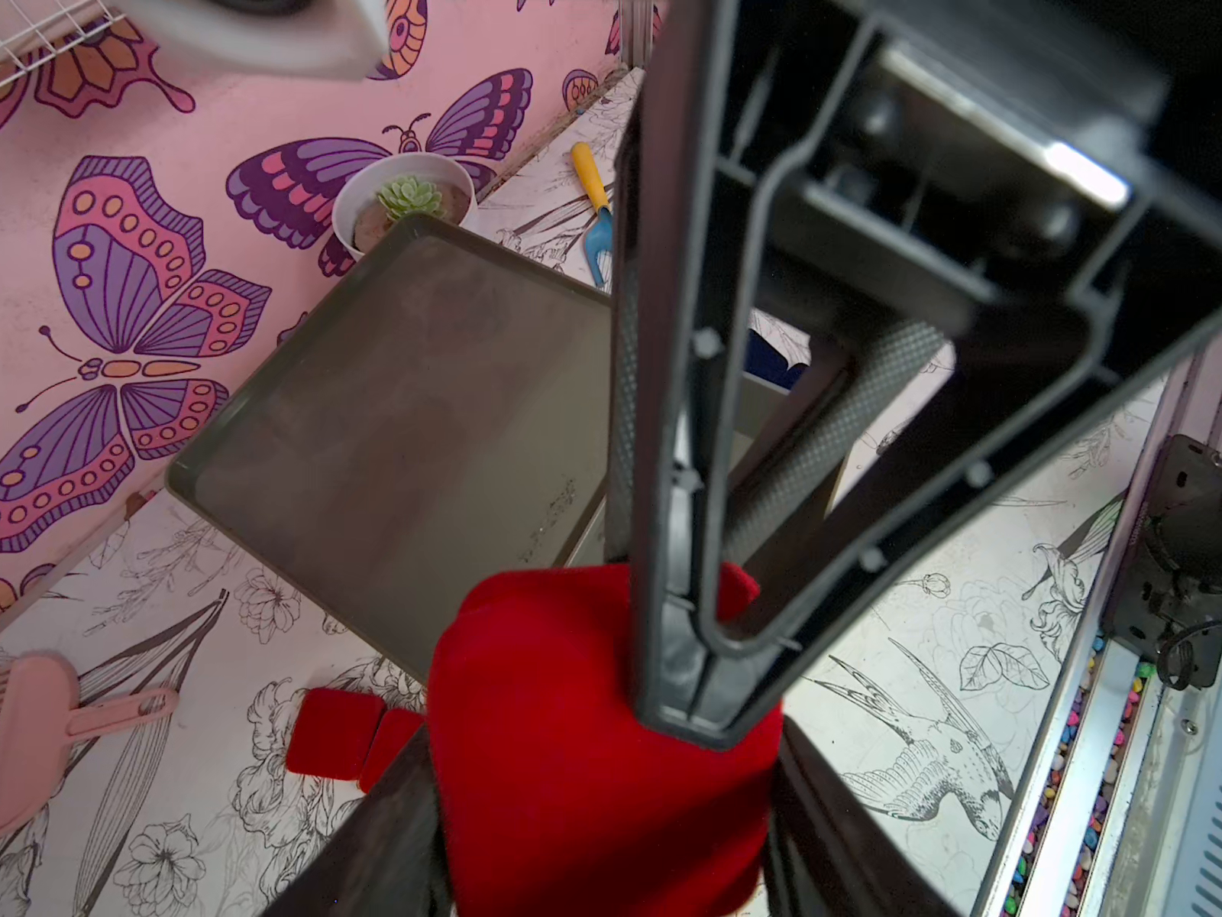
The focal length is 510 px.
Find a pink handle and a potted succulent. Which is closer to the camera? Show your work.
Pink handle: at (115, 714), depth ≈ 40.6 cm
Potted succulent: at (411, 183), depth ≈ 46.3 cm
Depths: 40.6 < 46.3
Answer: pink handle
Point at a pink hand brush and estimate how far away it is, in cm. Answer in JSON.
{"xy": [4, 727], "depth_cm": 39.9}
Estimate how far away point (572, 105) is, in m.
0.713
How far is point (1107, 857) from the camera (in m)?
0.345
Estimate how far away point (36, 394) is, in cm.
40.8
